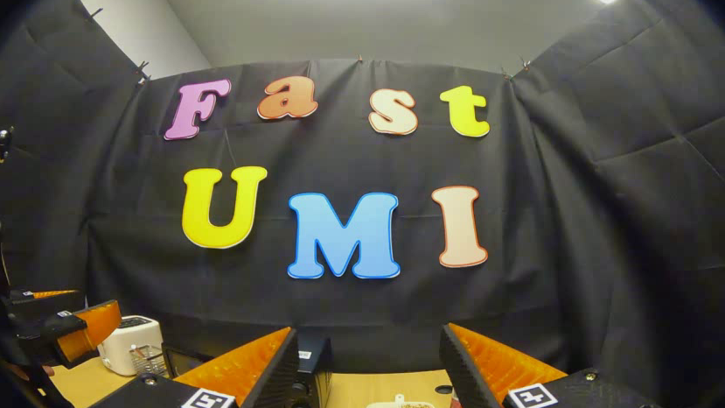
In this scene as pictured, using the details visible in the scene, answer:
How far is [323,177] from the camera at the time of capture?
35.64 inches

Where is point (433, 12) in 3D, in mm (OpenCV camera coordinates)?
(504, -1575, 1540)

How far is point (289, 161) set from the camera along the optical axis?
0.92m

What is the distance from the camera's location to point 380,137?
37.73 inches

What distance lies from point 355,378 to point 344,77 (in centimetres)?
119.9

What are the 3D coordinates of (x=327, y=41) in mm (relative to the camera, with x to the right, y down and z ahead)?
(-303, -1593, 2046)

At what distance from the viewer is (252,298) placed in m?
0.79

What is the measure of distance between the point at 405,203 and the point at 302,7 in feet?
6.71

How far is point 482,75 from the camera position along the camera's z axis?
1113 millimetres

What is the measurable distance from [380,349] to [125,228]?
3.521 ft

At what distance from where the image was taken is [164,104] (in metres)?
0.96

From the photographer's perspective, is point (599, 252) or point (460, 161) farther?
point (460, 161)

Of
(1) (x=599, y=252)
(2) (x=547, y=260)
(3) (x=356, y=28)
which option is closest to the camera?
(1) (x=599, y=252)

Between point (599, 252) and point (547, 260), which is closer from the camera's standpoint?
point (599, 252)

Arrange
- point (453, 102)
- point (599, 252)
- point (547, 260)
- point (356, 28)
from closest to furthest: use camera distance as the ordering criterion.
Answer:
point (599, 252) < point (547, 260) < point (453, 102) < point (356, 28)

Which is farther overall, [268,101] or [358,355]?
[268,101]

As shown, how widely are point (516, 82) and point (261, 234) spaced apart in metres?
1.31

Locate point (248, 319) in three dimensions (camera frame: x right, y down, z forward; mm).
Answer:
(-361, 409, 770)

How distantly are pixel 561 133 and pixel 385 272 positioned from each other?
844mm

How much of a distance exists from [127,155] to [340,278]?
42.85 inches

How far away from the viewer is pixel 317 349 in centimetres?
50.6

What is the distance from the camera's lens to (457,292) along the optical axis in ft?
2.58

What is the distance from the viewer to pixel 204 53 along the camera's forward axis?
6.817ft
